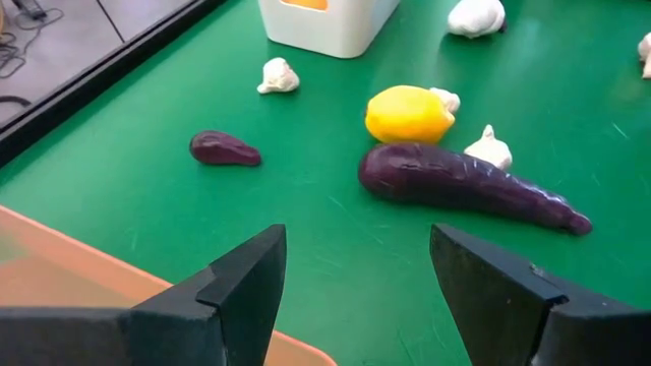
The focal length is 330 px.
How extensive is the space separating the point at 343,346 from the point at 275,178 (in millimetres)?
140

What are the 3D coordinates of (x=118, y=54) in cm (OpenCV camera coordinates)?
(-23.5, -14.9, 36.5)

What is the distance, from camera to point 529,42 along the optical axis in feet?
1.336

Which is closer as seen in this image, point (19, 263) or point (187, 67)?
point (19, 263)

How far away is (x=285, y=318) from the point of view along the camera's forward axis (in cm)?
20.7

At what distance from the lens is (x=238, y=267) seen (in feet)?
0.240

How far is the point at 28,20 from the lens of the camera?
97.68 inches

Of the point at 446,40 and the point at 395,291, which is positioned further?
the point at 446,40

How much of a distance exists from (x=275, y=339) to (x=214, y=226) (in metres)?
0.131

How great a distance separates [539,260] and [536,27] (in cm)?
35.4

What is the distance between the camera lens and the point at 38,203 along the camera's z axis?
0.259m

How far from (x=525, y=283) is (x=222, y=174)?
0.250m

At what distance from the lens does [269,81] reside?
1.079ft

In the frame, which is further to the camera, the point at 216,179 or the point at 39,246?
the point at 216,179

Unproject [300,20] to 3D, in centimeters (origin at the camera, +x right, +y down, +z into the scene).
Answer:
(-3.0, -18.3, 36.1)

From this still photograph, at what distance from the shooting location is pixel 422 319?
207 millimetres

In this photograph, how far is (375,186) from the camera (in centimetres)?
24.3
